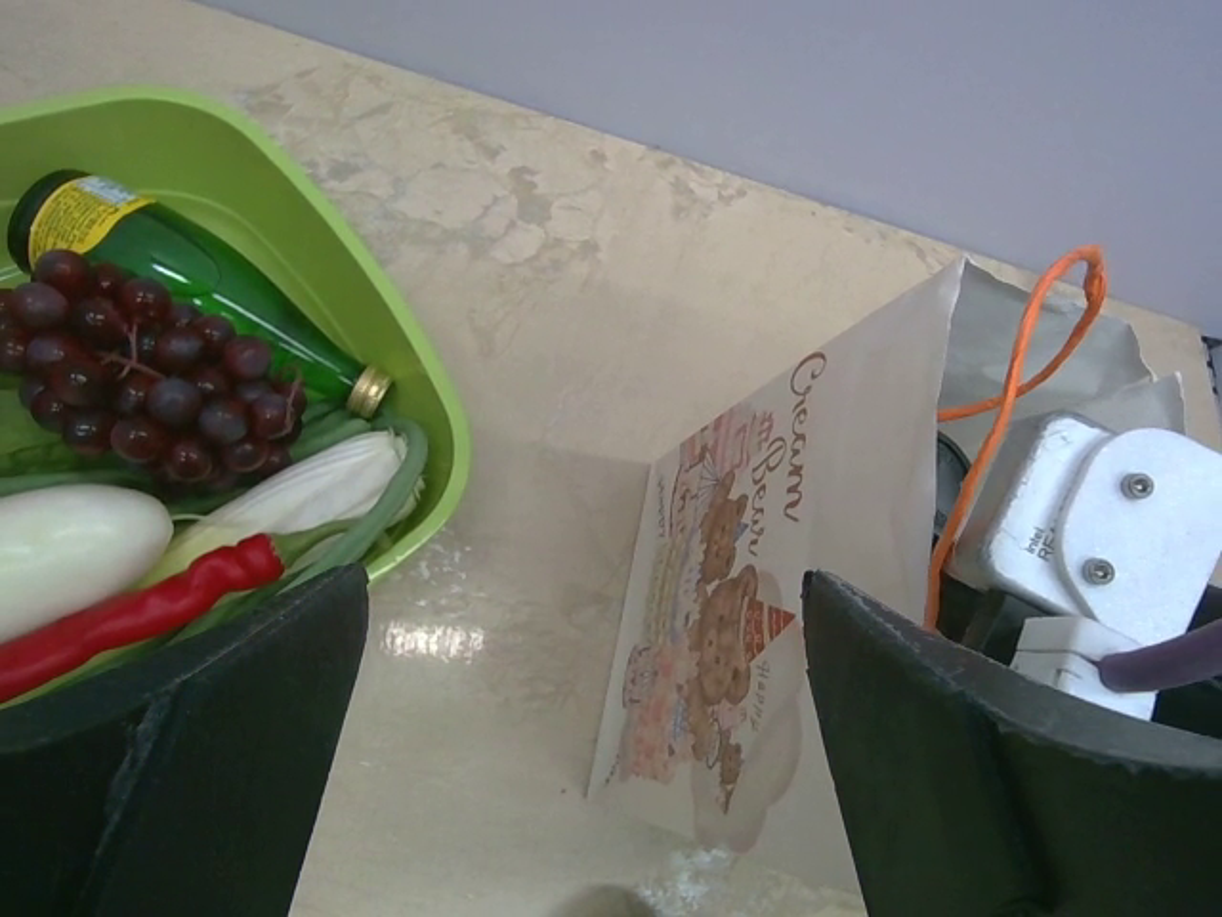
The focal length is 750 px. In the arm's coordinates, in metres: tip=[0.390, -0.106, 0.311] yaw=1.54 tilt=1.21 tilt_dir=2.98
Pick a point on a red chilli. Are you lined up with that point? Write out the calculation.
Red chilli: at (134, 612)
Where the gripper would land if lowered vertically: (427, 678)
Offset right in the image ≈ -0.129 m
Offset up in the image ≈ 0.019 m
Image right, in the arm's axes = (cos(yaw), sin(yaw)) = (cos(1.54), sin(1.54)) = (0.031, 1.000)
Image up, in the arm's axes = (-sin(yaw), cos(yaw)) = (-1.000, 0.031)
Move = offset right × image right + offset up × image up = -0.129 × (0.031, 1.000) + 0.019 × (-1.000, 0.031) = (-0.023, -0.128) m
Target = tip + move = (0.390, -0.106) + (-0.023, -0.128) = (0.367, -0.234) m
Distance to move = √((-0.023)² + (-0.128)²) = 0.130 m
Lined up (within 0.02 m)? 0.130 ≥ 0.02, so no
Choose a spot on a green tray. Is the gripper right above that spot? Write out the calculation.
Green tray: at (411, 363)
Where the gripper would land if lowered vertically: (427, 678)
Offset right in the image ≈ -0.028 m
Offset up in the image ≈ 0.153 m
Image right, in the arm's axes = (cos(yaw), sin(yaw)) = (cos(1.54), sin(1.54)) = (0.031, 1.000)
Image up, in the arm's axes = (-sin(yaw), cos(yaw)) = (-1.000, 0.031)
Move = offset right × image right + offset up × image up = -0.028 × (0.031, 1.000) + 0.153 × (-1.000, 0.031) = (-0.154, -0.023) m
Target = tip + move = (0.390, -0.106) + (-0.154, -0.023) = (0.236, -0.129) m
Distance to move = √((-0.154)² + (-0.023)²) = 0.156 m
Lined up (within 0.02 m)? 0.156 ≥ 0.02, so no
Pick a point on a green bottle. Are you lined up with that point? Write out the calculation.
Green bottle: at (191, 268)
Where the gripper would land if lowered vertically: (427, 678)
Offset right in the image ≈ -0.138 m
Offset up in the image ≈ 0.188 m
Image right, in the arm's axes = (cos(yaw), sin(yaw)) = (cos(1.54), sin(1.54)) = (0.031, 1.000)
Image up, in the arm's axes = (-sin(yaw), cos(yaw)) = (-1.000, 0.031)
Move = offset right × image right + offset up × image up = -0.138 × (0.031, 1.000) + 0.188 × (-1.000, 0.031) = (-0.192, -0.132) m
Target = tip + move = (0.390, -0.106) + (-0.192, -0.132) = (0.198, -0.238) m
Distance to move = √((-0.192)² + (-0.132)²) = 0.233 m
Lined up (within 0.02 m)? 0.233 ≥ 0.02, so no
